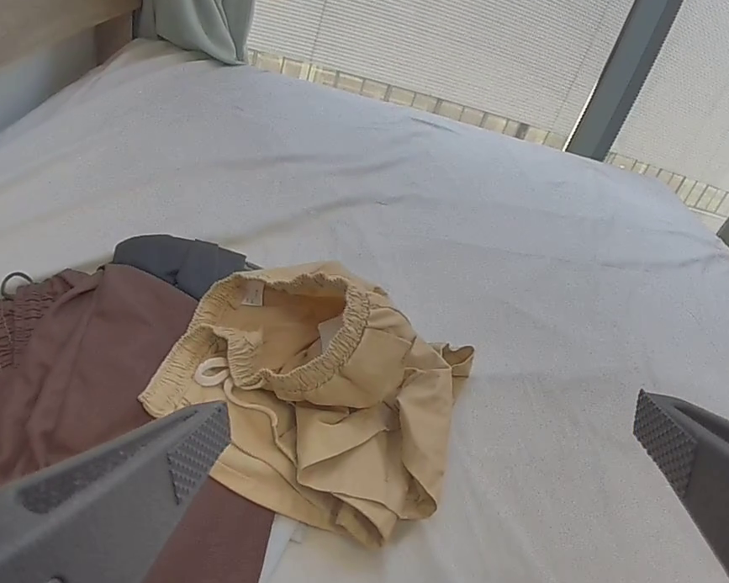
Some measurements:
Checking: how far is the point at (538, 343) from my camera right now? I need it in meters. 0.613 meters
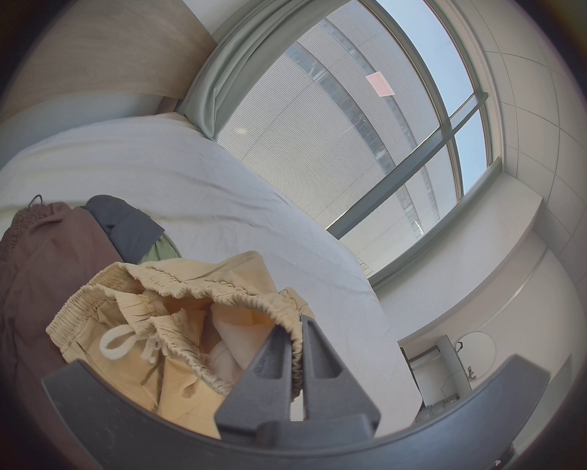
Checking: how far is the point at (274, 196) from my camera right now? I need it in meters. 0.956 meters
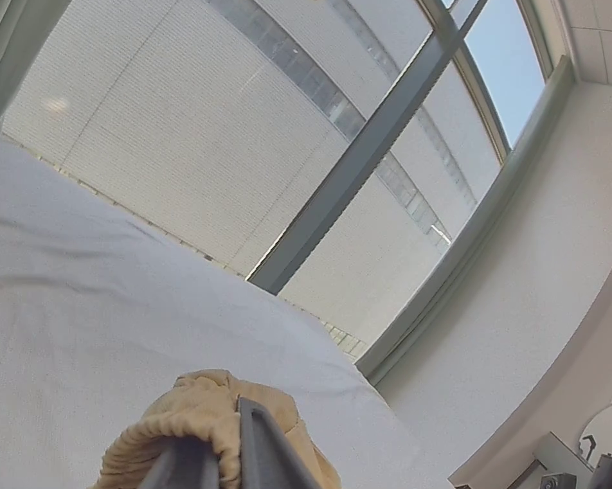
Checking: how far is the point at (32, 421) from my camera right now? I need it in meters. 0.238 meters
